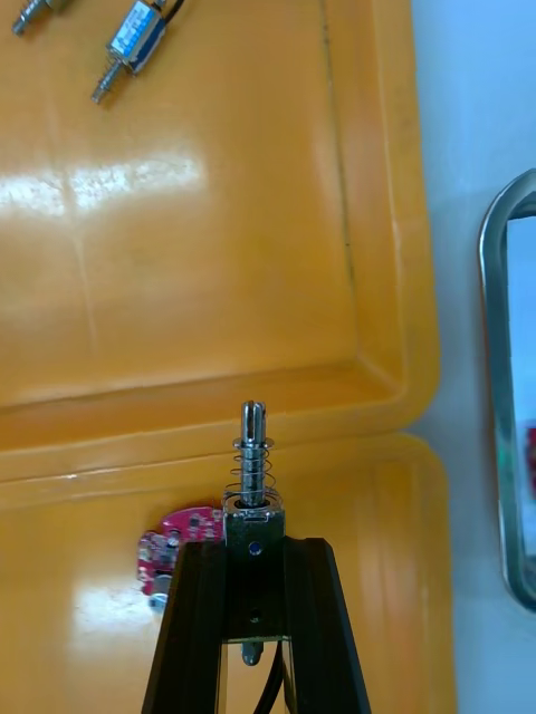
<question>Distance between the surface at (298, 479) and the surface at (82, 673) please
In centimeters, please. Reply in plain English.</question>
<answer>A string stretched from the surface at (298, 479) to the surface at (82, 673) would measure 20.5 centimeters.</answer>
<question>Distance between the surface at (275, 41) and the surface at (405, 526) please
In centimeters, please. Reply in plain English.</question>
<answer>A string stretched from the surface at (275, 41) to the surface at (405, 526) would measure 26.0 centimeters.</answer>
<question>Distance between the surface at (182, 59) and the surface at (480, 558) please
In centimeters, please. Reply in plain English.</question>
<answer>A string stretched from the surface at (182, 59) to the surface at (480, 558) would measure 34.7 centimeters.</answer>
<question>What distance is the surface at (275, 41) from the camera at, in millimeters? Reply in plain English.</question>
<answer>Relative to the camera, the surface at (275, 41) sits at a depth of 228 millimeters.</answer>
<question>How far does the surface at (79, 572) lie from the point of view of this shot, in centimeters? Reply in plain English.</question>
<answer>Measured from the camera, the surface at (79, 572) is 28.2 centimeters away.</answer>
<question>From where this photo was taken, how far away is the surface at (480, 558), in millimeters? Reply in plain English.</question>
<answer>In camera coordinates, the surface at (480, 558) has a depth of 281 millimeters.</answer>
